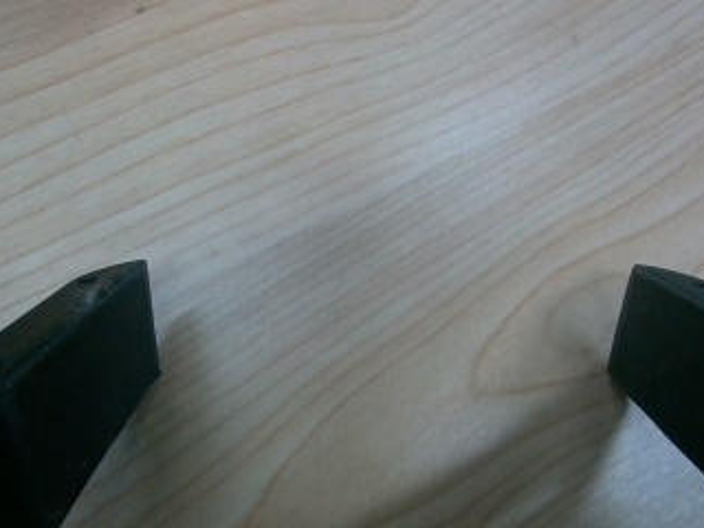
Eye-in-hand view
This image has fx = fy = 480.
**Question:** Say the depth of the spot at pixel <669, 430>.
**Answer:** It's 7.6 centimeters away.

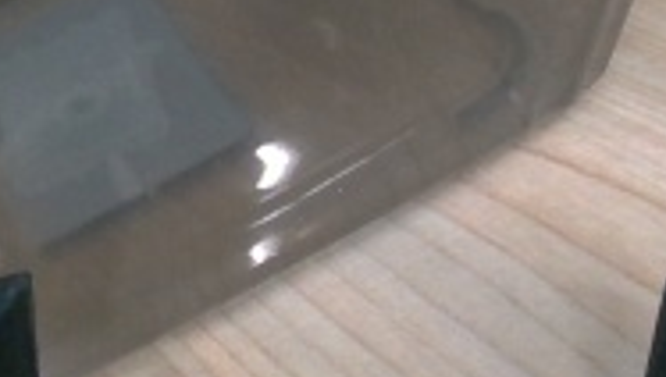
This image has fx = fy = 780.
**Question:** Say the depth of the spot at pixel <254, 353>.
**Answer:** It's 12.9 centimeters away.

